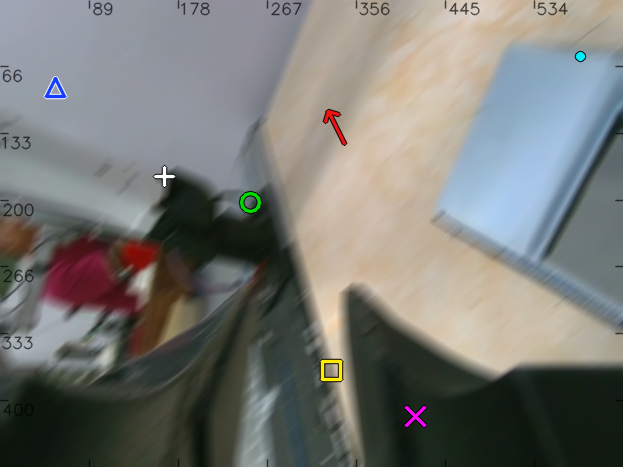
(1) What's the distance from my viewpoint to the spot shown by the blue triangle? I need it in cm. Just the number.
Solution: 66.4
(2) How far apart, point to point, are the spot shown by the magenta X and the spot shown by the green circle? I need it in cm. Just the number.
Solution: 62.4
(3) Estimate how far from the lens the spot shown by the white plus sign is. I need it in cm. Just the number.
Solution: 48.2
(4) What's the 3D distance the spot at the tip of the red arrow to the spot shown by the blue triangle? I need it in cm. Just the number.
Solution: 47.6
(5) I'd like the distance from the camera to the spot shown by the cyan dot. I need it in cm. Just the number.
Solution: 18.6
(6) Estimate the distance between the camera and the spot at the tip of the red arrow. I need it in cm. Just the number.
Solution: 47.4
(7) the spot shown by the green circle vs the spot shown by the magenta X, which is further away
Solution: spot shown by the green circle
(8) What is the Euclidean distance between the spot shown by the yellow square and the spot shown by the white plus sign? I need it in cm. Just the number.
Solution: 28.9
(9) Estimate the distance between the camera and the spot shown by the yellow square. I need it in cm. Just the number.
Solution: 34.9
